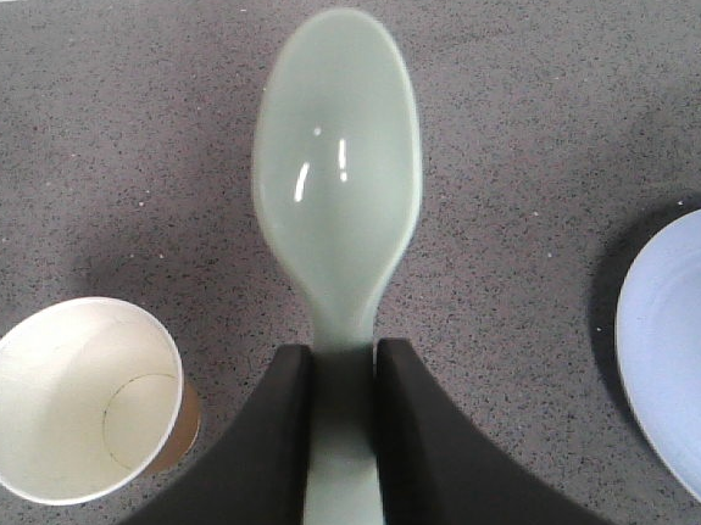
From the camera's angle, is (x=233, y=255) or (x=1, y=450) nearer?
(x=1, y=450)

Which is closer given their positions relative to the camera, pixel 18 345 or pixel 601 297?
pixel 18 345

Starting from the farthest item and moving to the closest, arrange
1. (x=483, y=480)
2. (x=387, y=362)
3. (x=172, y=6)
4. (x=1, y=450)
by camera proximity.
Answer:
(x=172, y=6)
(x=1, y=450)
(x=387, y=362)
(x=483, y=480)

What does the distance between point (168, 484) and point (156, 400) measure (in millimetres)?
51

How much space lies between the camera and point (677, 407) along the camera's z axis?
39.1cm

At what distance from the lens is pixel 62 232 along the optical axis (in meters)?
0.433

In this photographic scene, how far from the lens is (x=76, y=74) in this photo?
480 mm

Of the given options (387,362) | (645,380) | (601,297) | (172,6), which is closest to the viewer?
(387,362)

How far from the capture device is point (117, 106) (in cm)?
47.1

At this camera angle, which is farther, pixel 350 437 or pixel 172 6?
pixel 172 6

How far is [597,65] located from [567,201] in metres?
0.134

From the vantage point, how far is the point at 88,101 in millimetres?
471

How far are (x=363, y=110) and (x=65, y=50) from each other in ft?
1.490

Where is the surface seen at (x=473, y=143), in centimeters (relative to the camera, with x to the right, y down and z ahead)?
(9.6, -9.3, 46.9)

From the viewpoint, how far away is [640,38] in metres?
0.511

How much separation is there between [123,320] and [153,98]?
0.238 meters

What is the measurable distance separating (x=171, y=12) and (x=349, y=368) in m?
0.478

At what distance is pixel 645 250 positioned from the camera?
0.417m

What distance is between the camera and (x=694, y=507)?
15.01 inches

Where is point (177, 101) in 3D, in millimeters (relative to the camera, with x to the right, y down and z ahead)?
(-138, -128, 474)

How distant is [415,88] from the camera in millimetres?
486

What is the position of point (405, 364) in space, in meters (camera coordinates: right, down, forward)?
(0.009, 0.018, 0.105)

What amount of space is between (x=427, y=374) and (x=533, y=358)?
328 mm
